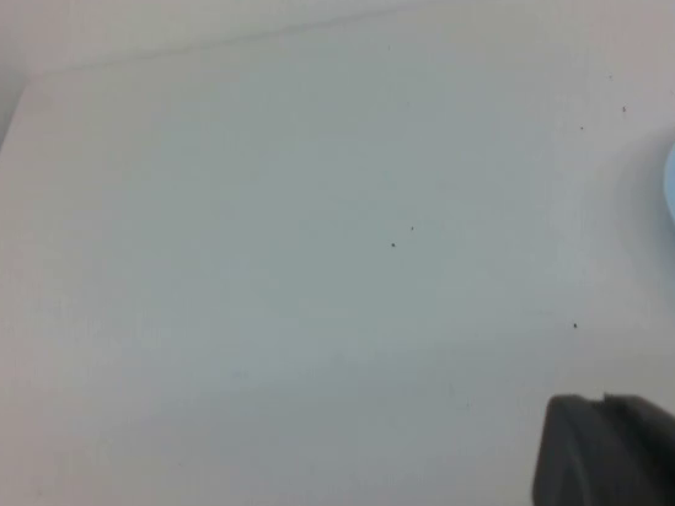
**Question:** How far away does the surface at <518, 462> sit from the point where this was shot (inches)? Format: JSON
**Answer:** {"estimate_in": 10.2}

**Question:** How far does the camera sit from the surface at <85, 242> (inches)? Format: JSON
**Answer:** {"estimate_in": 15.7}

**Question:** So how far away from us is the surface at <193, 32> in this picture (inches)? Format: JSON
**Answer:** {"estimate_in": 21.4}

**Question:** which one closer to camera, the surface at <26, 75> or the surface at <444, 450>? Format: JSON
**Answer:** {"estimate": "surface at <444, 450>"}

